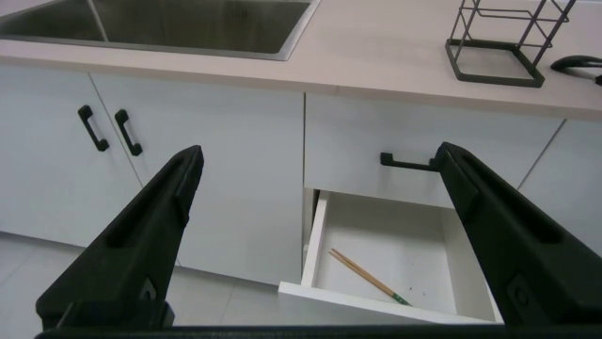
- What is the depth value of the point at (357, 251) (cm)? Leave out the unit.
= 70.5
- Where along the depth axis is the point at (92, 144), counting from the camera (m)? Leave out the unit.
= 0.654
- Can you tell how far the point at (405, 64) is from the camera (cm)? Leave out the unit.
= 50.2
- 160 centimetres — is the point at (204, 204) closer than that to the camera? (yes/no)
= yes
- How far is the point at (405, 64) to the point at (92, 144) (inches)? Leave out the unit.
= 25.5
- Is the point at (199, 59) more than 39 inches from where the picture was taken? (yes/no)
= no
